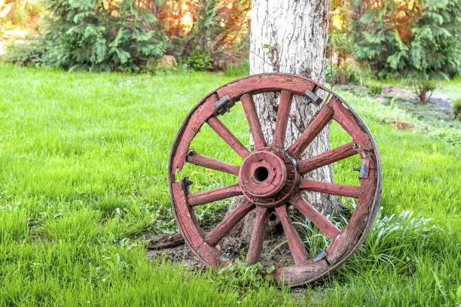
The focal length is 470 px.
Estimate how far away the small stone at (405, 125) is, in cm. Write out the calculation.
Opposite edges: (393, 123), (415, 127)
True size ~ 32.2 cm
Apparent size = sqrt((415 - 393)**2 + (127 - 123)**2) = 22 px
Depth = focal length * true size / apparent size = 470 * 32.2 / 22 = 687.9 cm
